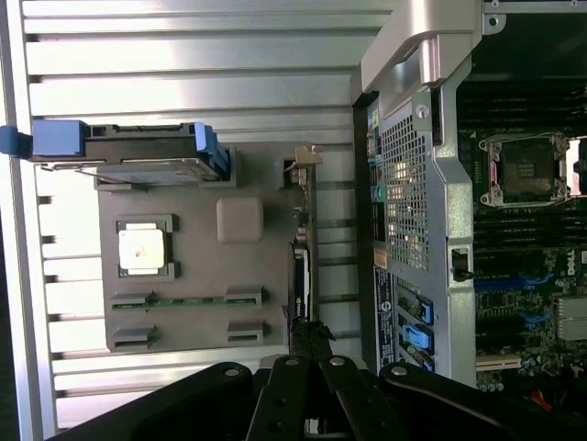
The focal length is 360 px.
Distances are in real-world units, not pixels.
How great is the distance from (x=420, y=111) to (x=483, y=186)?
0.616 feet

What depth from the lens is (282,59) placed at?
0.369m

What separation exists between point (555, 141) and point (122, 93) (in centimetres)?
44.7

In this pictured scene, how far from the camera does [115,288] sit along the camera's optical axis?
14.10 inches

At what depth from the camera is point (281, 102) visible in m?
0.371

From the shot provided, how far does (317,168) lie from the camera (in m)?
0.378

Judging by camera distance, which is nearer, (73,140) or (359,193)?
(73,140)

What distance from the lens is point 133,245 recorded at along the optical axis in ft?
1.129

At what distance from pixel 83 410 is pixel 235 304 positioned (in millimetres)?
204

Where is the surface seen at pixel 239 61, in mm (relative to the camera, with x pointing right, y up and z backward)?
(-54, 167, -367)

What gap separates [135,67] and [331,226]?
0.842 feet

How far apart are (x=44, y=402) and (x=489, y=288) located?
47.6 cm

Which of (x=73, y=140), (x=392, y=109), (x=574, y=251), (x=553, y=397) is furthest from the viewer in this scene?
(x=574, y=251)

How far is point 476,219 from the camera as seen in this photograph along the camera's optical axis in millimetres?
370

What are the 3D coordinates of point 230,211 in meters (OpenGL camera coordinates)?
(-0.039, 0.008, -0.228)

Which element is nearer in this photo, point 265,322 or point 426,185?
point 426,185

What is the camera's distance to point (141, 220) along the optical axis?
34.8 cm

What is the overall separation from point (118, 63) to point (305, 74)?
7.45 inches

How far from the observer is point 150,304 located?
34.2 cm

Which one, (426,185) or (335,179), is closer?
(426,185)

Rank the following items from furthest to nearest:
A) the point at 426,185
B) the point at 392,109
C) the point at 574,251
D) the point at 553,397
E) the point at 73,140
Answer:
the point at 574,251 → the point at 553,397 → the point at 392,109 → the point at 426,185 → the point at 73,140

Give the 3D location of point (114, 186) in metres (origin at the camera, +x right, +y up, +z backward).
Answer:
(-0.159, 0.034, -0.321)

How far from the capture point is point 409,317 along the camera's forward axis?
12.91 inches
